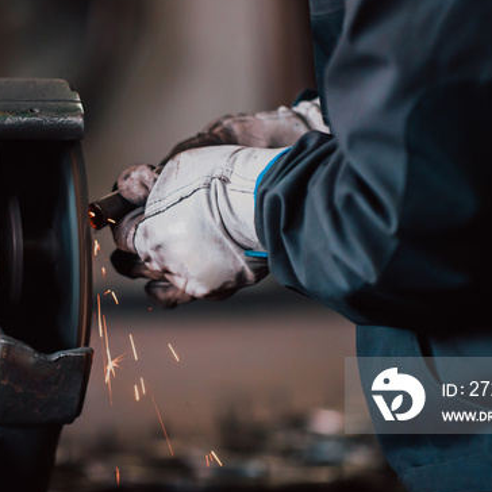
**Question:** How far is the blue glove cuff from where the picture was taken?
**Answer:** I'd estimate 99.4 centimetres.

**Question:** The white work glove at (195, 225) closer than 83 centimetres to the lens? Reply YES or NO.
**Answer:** NO

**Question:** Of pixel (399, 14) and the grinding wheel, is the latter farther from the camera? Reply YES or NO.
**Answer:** YES

